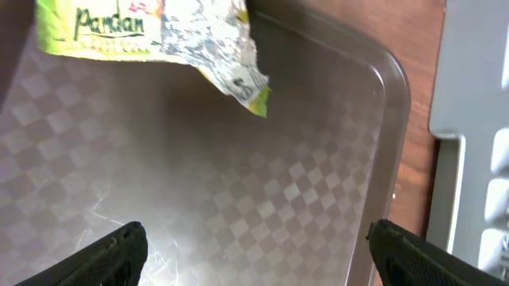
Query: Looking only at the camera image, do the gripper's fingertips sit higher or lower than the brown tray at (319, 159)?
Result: lower
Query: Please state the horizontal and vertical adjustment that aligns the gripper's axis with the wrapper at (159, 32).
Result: 6.5 centimeters left; 6.3 centimeters up
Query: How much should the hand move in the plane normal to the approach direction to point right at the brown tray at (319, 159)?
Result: 5.4 centimeters right; 3.6 centimeters down
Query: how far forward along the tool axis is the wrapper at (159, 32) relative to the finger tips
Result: 11.7 centimeters
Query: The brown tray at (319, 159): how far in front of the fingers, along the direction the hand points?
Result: 11.9 centimeters
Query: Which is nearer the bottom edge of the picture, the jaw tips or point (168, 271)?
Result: point (168, 271)
